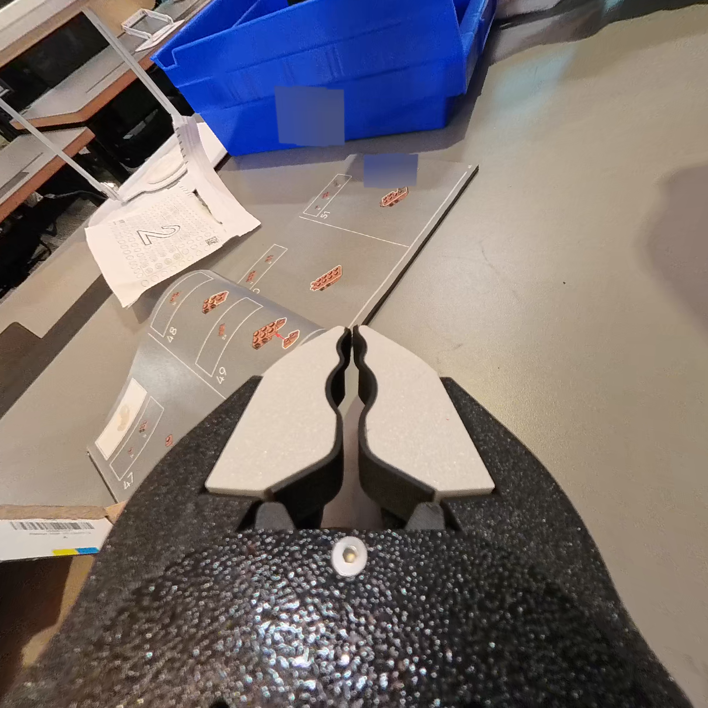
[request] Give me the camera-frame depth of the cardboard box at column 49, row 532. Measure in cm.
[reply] The camera is 14.3 centimeters from the cardboard box at column 49, row 532.
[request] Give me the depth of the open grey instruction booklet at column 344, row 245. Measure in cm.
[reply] The camera is 23.2 centimeters from the open grey instruction booklet at column 344, row 245.
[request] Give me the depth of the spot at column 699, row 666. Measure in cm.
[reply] The camera is 9.5 centimeters from the spot at column 699, row 666.
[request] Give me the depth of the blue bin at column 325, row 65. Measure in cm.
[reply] The camera is 24.8 centimeters from the blue bin at column 325, row 65.
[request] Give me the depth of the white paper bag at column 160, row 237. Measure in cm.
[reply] The camera is 30.3 centimeters from the white paper bag at column 160, row 237.
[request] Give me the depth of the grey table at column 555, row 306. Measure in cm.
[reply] The camera is 16.4 centimeters from the grey table at column 555, row 306.
